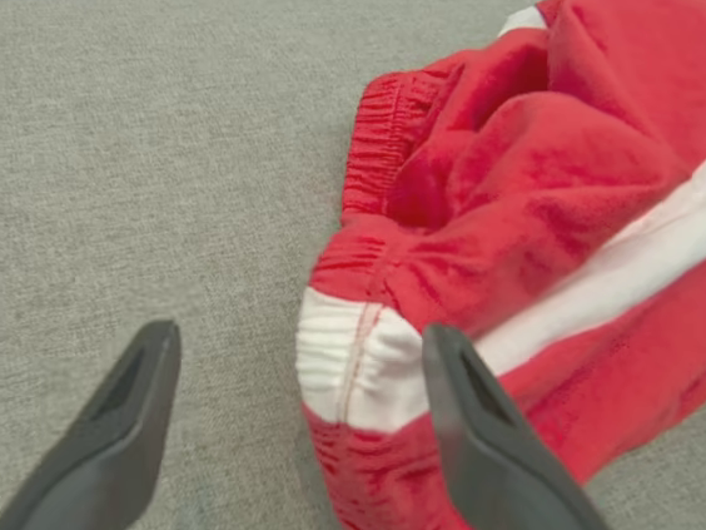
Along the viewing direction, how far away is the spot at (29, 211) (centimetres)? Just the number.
18.4
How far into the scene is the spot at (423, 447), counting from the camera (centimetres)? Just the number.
11.4
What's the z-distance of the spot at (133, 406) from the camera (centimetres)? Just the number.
8.1
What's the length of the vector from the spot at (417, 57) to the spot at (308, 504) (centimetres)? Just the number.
21.9
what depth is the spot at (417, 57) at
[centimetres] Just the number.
29.5
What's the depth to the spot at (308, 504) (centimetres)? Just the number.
14.4
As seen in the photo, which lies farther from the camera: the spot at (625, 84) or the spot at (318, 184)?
spot at (318, 184)
